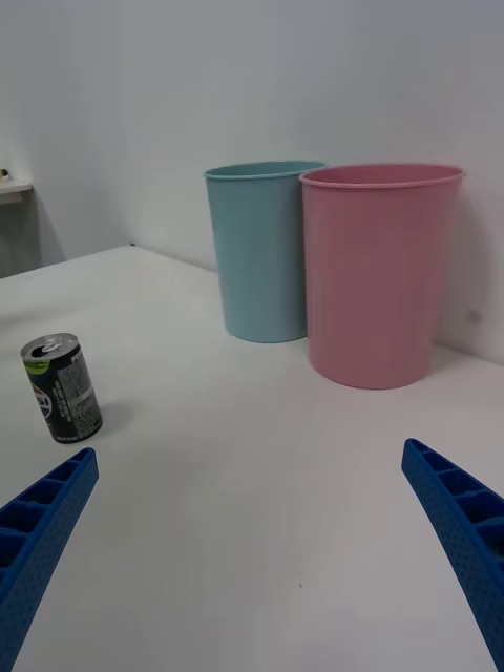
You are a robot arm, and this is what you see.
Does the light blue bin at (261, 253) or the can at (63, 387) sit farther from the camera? the light blue bin
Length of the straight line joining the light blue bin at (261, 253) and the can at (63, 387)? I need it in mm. 277 mm
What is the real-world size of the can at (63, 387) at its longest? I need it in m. 0.112 m
